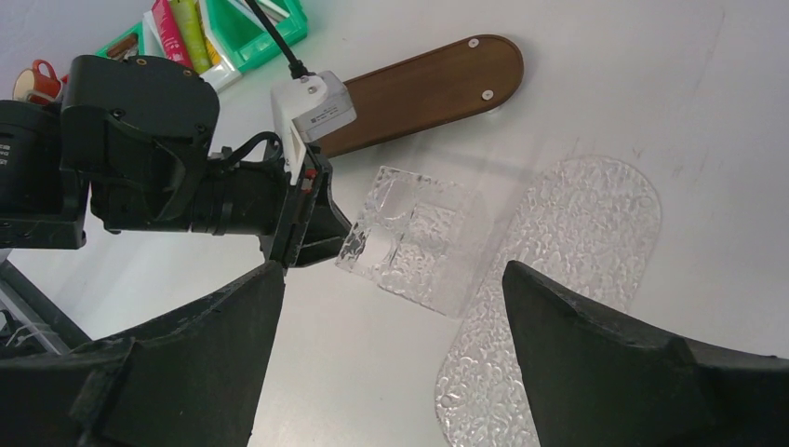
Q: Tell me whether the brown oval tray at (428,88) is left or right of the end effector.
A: right
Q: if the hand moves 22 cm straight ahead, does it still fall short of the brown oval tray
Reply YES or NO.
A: YES
